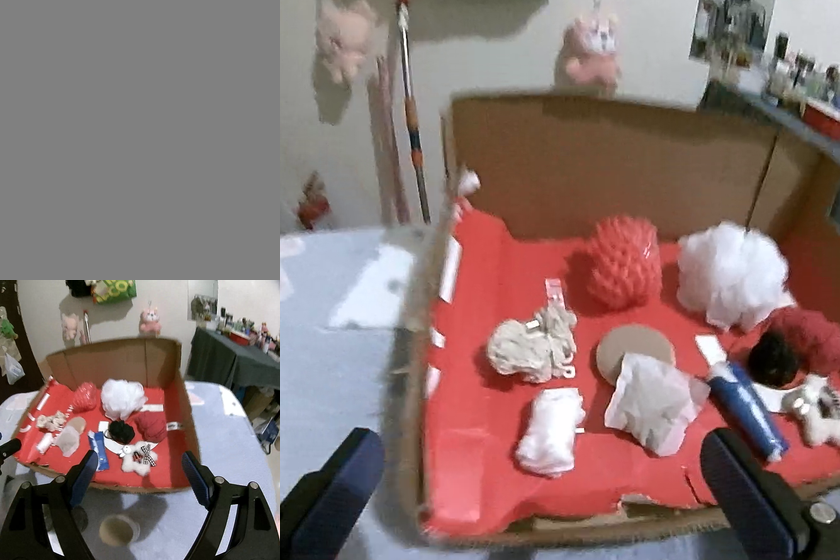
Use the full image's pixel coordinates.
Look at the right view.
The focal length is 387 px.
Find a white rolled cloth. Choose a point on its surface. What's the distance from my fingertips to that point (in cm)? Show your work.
Where the fingertips would meet: pixel (540, 421), depth ≈ 13.1 cm
White rolled cloth: pixel (549, 432), depth ≈ 20.0 cm
Ahead = object depth − fingertip depth = 20.0 − 13.1 = 6.9 cm
Right of the fingertips ≈ 0.5 cm
Down from the fingertips ≈ 2.5 cm
Distance = √(ahead² + right² + down²) = √(6.9² + 0.5² + 2.5²) = 7.4 cm
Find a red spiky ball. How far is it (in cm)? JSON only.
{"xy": [625, 262], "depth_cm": 26.4}
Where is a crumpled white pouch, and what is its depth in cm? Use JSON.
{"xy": [650, 404], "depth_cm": 21.5}
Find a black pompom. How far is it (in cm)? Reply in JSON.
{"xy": [774, 360], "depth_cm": 23.7}
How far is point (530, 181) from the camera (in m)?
0.305
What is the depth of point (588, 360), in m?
0.260
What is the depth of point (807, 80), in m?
0.804
